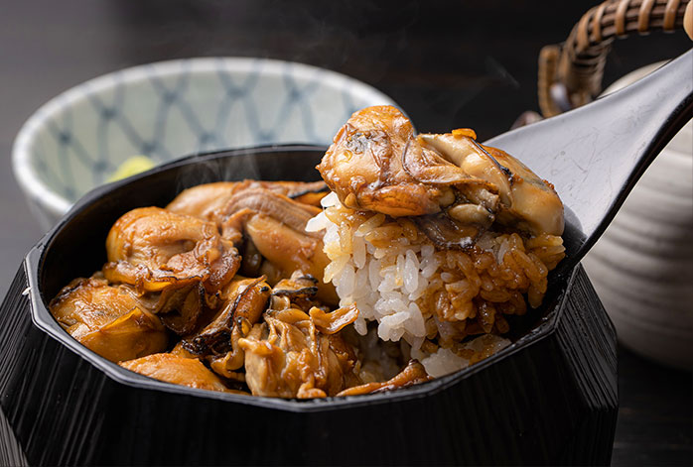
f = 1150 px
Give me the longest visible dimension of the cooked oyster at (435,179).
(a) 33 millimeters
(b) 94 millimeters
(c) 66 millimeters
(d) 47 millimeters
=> d
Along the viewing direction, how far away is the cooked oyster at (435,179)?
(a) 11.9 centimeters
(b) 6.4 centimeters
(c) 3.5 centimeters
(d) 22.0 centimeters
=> d
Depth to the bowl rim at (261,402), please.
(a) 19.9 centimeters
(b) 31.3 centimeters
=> a
